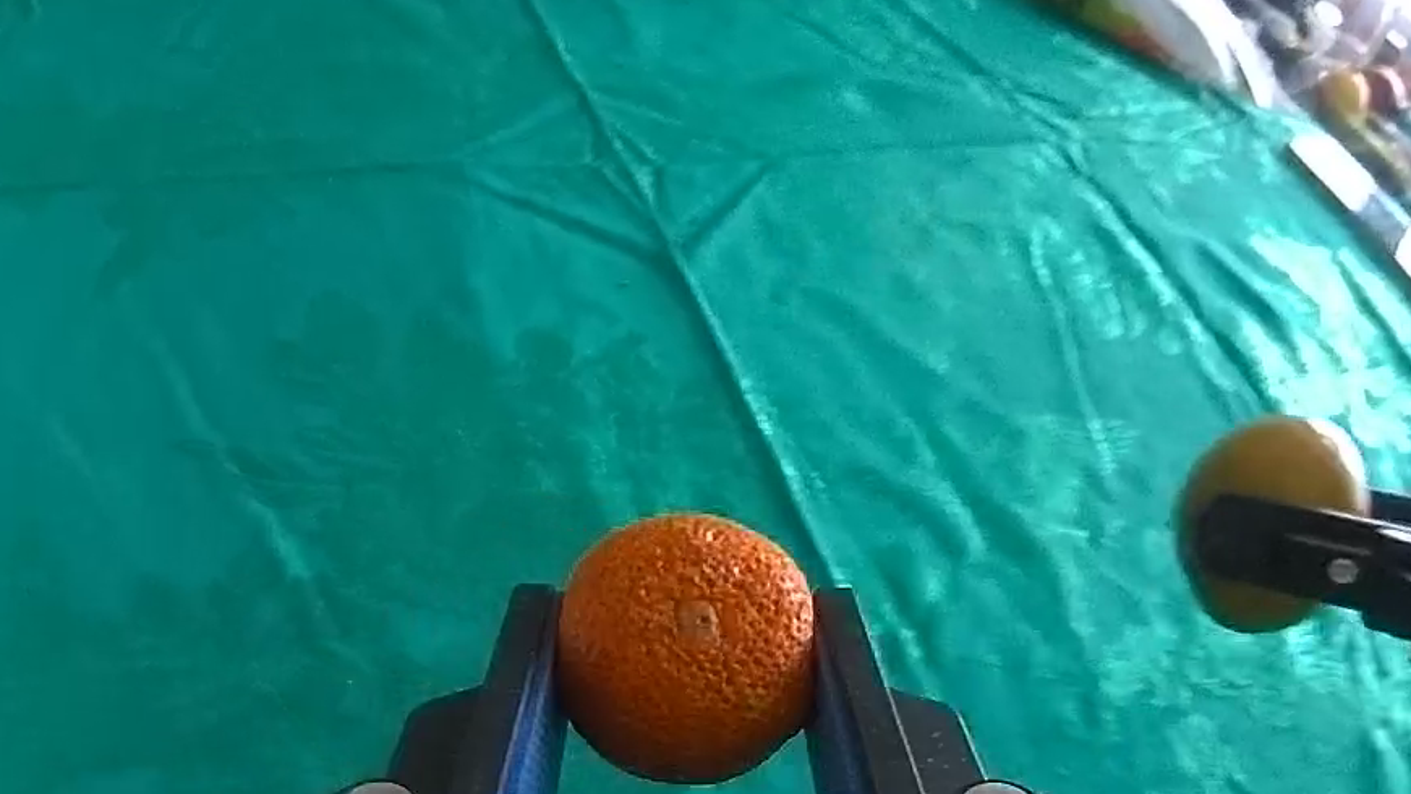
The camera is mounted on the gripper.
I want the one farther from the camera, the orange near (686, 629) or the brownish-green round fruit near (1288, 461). The brownish-green round fruit.
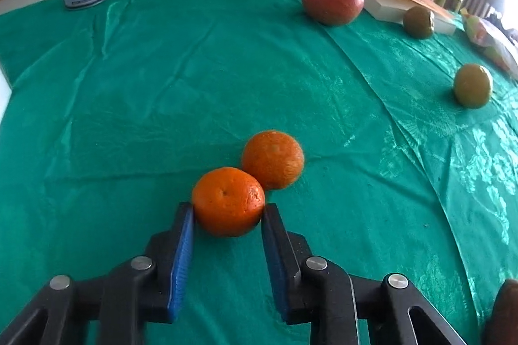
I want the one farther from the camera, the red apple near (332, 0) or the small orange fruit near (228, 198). The red apple.
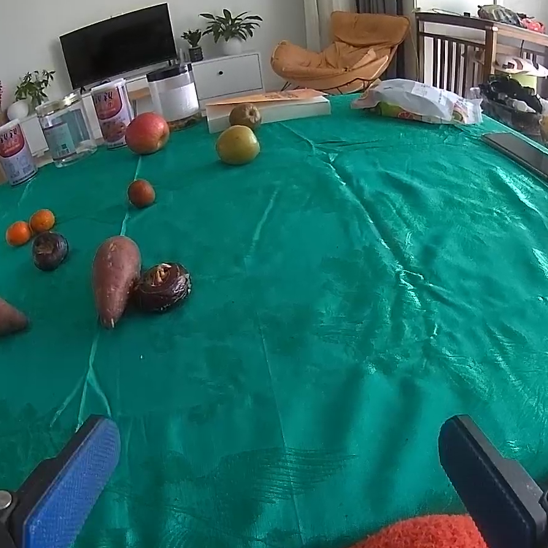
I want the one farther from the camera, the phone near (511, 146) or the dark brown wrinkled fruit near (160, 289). The phone.
